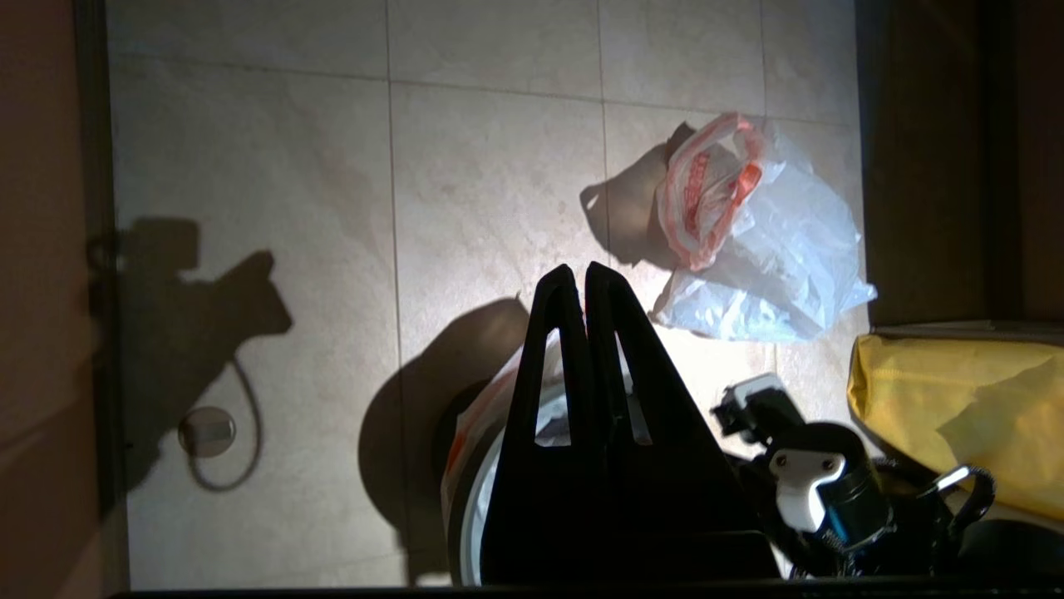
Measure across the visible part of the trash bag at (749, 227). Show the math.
Real size ≈ 27.6 cm
Edge pixels: (661, 223), (857, 232)
Apparent size = √((857 − 661)² + (232 − 223)²) = 196 px
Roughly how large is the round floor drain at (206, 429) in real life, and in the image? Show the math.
Real size ≈ 6.0 cm
Edge pixels: (206, 407), (206, 457)
Apparent size = 457 − 407 = 50 px
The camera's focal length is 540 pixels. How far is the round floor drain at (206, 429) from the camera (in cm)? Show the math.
Distance = focal length × real size / apparent size = 540 × 6.0 / 50 = 64.8 cm
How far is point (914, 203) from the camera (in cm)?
99.9
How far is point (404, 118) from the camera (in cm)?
72.4
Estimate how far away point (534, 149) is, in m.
0.78
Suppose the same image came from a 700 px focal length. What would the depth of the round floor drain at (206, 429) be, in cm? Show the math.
Distance = focal length × real size / apparent size = 700 × 6.0 / 50 = 84.0 cm
